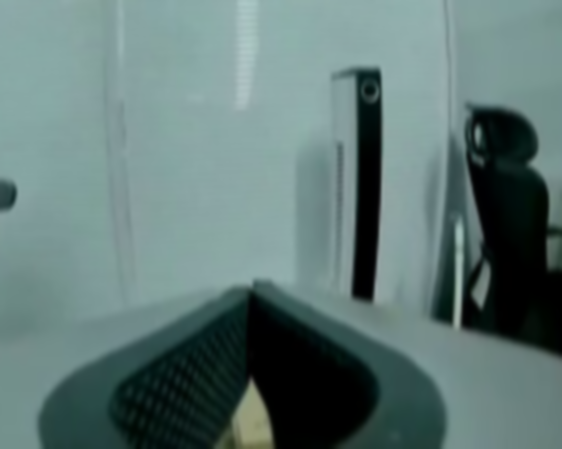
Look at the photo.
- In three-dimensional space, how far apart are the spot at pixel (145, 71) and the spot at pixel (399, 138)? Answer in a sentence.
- I'd say 88.3 cm.
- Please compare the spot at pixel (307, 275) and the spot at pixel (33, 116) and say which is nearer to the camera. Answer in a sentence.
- That's the spot at pixel (33, 116).
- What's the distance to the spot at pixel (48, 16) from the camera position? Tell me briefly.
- Estimated at 70.1 cm.
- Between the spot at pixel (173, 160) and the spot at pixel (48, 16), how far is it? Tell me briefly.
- Roughly 60.0 cm.
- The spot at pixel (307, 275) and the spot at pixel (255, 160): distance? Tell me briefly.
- 45.8 cm
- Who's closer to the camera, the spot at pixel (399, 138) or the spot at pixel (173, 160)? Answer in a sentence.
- I'd say the spot at pixel (173, 160).
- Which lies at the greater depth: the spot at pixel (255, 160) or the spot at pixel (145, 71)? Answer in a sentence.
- It would be the spot at pixel (255, 160).
